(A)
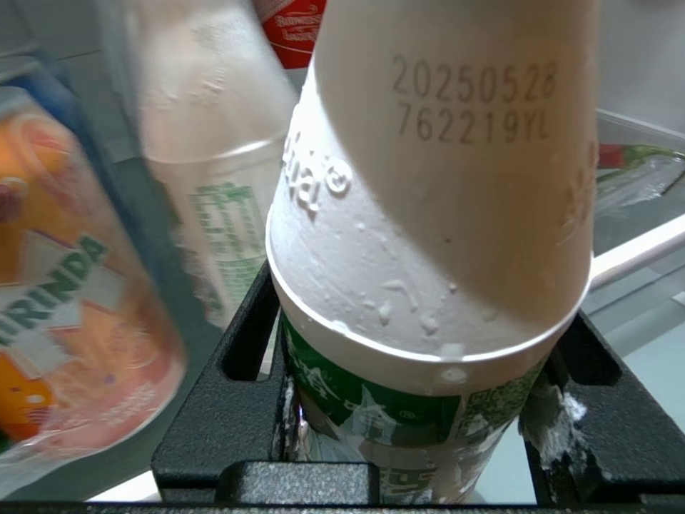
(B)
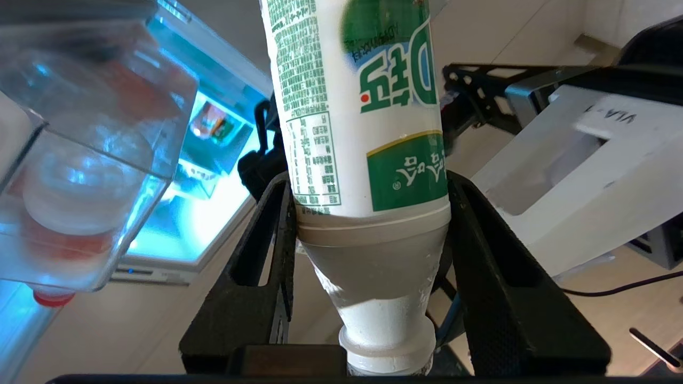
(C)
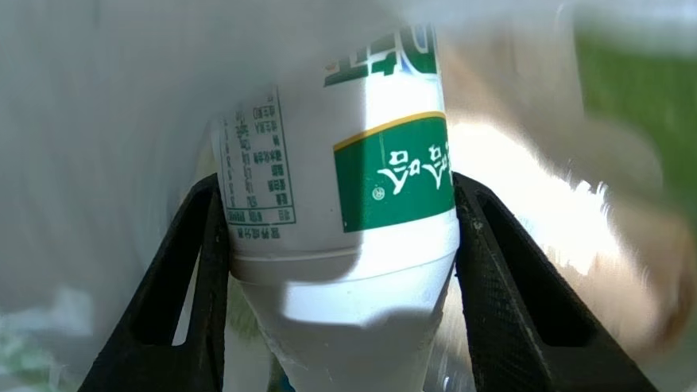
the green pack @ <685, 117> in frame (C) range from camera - 170 millimetres.
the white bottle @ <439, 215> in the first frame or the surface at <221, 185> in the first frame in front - The white bottle @ <439, 215> in the first frame.
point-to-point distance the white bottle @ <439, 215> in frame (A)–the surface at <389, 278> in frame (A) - 12 millimetres.
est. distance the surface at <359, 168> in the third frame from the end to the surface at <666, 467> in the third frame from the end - 63 millimetres.
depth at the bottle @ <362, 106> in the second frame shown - 84 millimetres.
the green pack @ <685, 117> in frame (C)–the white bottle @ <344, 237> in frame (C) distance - 130 millimetres.
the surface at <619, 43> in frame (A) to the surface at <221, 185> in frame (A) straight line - 311 millimetres.
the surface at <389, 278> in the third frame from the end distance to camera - 64 millimetres.
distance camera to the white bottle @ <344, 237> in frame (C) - 100 millimetres.
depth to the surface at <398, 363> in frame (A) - 68 millimetres.
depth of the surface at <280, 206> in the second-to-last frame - 100 millimetres.
